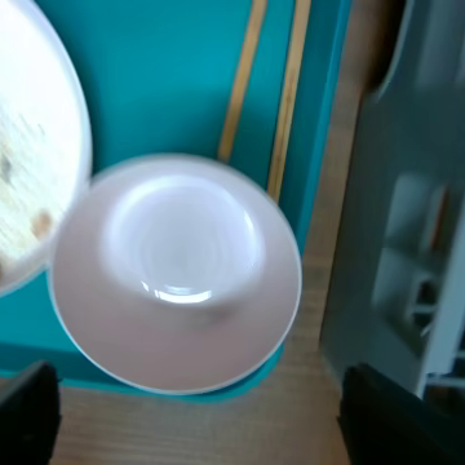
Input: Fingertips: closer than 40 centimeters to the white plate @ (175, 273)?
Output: Yes.
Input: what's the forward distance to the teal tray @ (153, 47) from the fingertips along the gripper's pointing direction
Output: Looking down the gripper's axis, the fingertips are behind the teal tray @ (153, 47) by 16.3 centimeters.
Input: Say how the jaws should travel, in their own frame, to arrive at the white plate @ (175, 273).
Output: In the gripper frame, the offset from the fingertips to the white plate @ (175, 273) is 1.5 centimeters to the left, 5.0 centimeters down and 13.6 centimeters forward.
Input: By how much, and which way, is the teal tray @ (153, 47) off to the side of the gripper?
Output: Laterally, the teal tray @ (153, 47) lies away from the gripper tips by 2.5 centimeters to the left.
